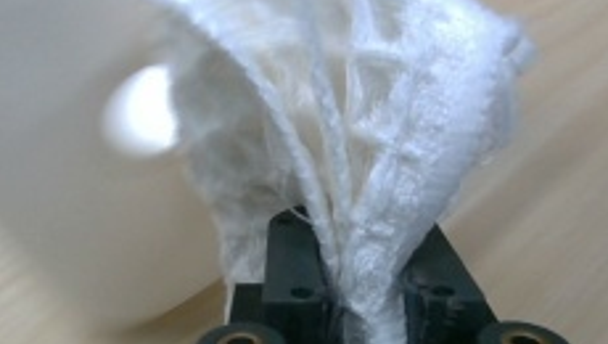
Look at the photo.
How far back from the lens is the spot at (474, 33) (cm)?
8.9 cm
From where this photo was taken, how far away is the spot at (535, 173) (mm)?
241 mm
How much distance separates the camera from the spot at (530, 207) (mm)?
231 mm
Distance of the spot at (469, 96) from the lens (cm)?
8.4 cm
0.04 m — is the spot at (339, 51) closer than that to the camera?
no
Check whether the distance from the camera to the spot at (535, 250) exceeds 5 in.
yes
